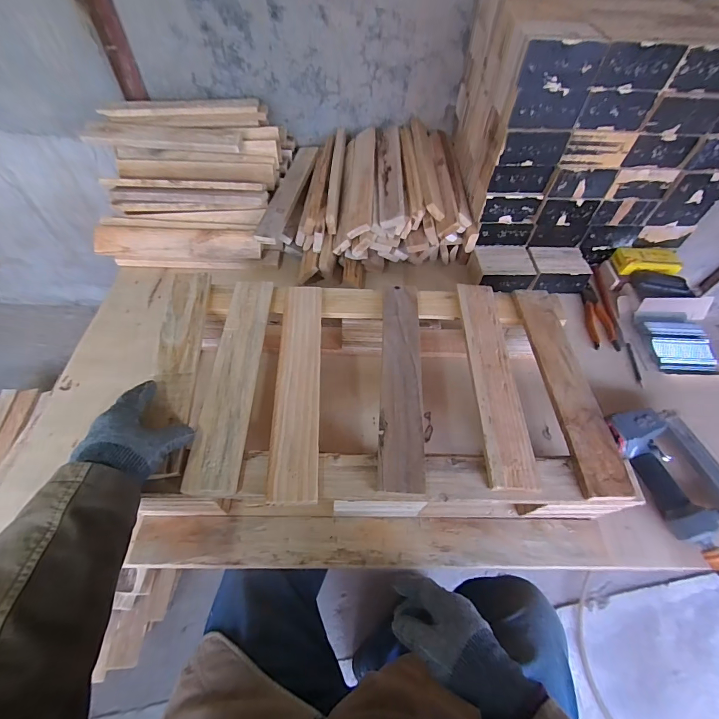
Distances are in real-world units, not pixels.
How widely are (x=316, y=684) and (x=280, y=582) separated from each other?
0.456 feet

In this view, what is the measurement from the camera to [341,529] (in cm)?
50.6

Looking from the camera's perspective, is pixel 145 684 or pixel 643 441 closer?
pixel 643 441

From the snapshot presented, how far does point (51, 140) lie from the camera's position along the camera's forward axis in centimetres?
97.2

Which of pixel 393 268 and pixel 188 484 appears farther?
pixel 393 268

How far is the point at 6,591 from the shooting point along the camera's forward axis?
0.265m

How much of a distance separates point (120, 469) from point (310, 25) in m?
0.927

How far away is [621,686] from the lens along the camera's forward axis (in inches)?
34.95

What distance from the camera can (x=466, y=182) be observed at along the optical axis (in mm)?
833

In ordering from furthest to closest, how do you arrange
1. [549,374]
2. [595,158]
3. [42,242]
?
[42,242], [595,158], [549,374]

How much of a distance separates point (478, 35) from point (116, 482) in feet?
3.260

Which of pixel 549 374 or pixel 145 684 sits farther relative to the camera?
pixel 145 684

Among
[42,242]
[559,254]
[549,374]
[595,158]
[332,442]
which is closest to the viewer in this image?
[549,374]

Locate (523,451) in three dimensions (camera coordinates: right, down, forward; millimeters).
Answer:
(210, 118, 467)

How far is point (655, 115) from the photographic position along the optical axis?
598 millimetres

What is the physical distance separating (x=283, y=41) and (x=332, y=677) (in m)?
1.189

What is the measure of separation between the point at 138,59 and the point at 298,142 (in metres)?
0.383

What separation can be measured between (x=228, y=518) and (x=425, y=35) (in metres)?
1.017

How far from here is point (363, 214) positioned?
0.735 meters

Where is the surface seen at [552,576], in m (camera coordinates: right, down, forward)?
(0.541, 0.609, 1.023)

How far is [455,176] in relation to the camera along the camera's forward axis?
84.7cm

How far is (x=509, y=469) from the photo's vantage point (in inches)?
17.88

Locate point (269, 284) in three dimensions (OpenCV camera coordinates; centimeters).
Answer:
(-15.1, -12.5, 60.8)
